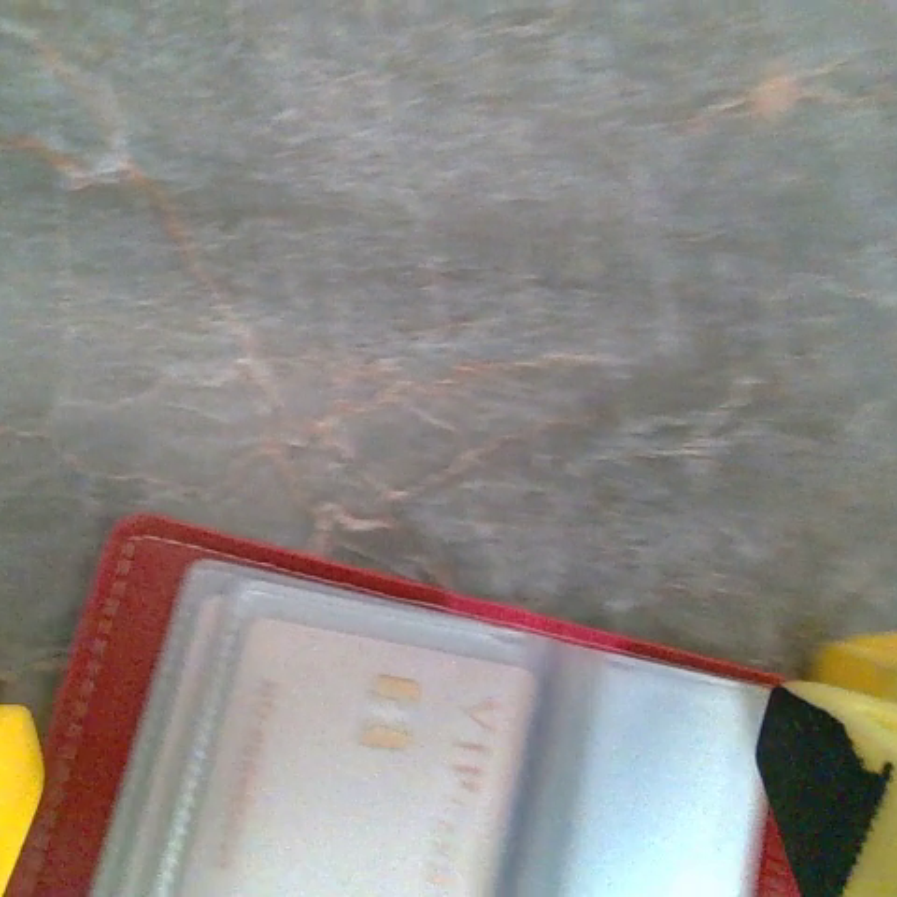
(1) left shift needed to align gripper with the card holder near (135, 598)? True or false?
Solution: true
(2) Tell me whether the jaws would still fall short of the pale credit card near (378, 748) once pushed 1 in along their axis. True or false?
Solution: false
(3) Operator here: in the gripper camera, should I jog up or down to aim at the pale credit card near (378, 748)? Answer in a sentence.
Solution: Shift down, then it points at the pale credit card near (378, 748).
